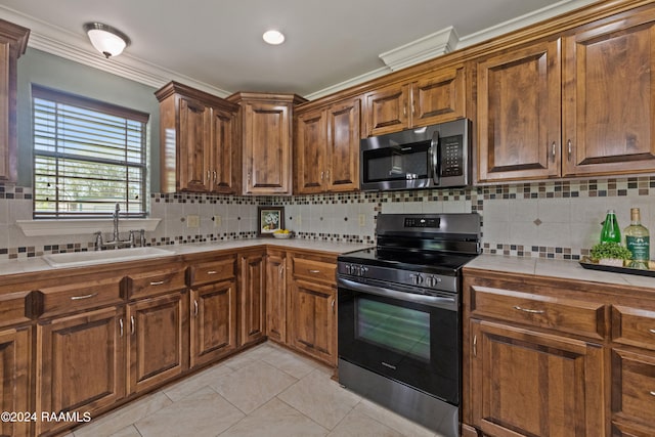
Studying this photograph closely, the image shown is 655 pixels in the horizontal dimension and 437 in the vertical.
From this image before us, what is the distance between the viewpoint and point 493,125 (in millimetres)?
1781

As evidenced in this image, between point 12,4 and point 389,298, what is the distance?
2.92 metres

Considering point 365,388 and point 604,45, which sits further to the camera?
point 365,388

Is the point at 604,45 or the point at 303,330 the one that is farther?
the point at 303,330

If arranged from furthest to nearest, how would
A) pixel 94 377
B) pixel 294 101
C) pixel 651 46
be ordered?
pixel 294 101, pixel 94 377, pixel 651 46

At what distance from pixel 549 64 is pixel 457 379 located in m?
1.80

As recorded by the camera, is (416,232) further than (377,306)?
Yes

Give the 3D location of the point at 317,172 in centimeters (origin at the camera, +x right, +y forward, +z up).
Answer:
(-9, 264, 42)

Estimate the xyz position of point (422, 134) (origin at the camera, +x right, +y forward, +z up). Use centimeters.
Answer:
(64, 197, 57)

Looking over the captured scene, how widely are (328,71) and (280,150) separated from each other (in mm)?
834

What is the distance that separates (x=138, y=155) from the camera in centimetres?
254

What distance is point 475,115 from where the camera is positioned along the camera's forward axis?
1833 mm

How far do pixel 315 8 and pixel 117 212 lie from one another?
2037 mm

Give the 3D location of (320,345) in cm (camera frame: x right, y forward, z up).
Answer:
(-5, 227, -99)

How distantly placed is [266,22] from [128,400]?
262 cm

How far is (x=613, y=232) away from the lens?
1625 mm

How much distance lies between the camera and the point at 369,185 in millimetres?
2219

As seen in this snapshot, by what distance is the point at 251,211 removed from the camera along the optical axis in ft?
10.9

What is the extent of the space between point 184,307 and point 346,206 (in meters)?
1.62

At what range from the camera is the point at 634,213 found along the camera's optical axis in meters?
1.54

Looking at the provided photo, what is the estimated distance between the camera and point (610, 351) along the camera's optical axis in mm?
1254

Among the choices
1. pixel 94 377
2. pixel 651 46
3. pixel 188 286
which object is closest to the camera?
pixel 651 46

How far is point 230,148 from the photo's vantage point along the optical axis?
2.76m
